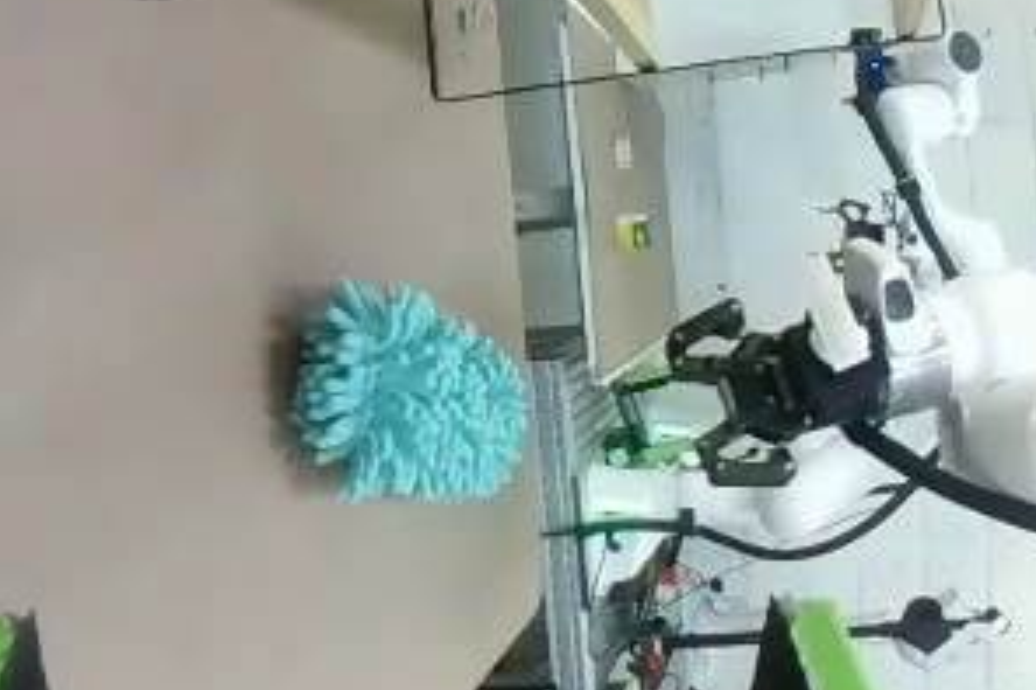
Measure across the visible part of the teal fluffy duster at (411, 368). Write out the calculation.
Real size: about 10.8 cm
Edges: (411, 288), (411, 495)
Size in pixels = 495 - 288 = 207 px
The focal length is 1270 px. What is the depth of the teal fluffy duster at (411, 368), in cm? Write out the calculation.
Depth = focal length * real size / size in pixels = 1270 * 10.8 / 207 = 66.3 cm
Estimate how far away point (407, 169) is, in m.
0.809
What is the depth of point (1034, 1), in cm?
283.1
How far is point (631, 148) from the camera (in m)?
3.166
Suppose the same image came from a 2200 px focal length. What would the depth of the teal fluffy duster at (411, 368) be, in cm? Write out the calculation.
Depth = focal length * real size / size in pixels = 2200 * 10.8 / 207 = 114.8 cm
